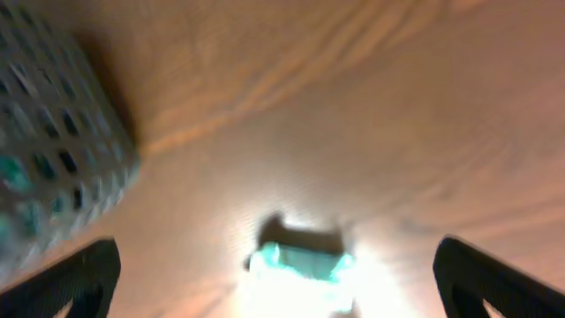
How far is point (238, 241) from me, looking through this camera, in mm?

347 millimetres

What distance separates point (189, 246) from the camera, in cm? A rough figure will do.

35 centimetres

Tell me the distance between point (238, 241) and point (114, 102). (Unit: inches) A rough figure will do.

9 inches

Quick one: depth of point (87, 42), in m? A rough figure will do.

0.33 metres

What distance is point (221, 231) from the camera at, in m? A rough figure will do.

0.35 metres

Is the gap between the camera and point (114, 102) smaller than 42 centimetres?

Yes

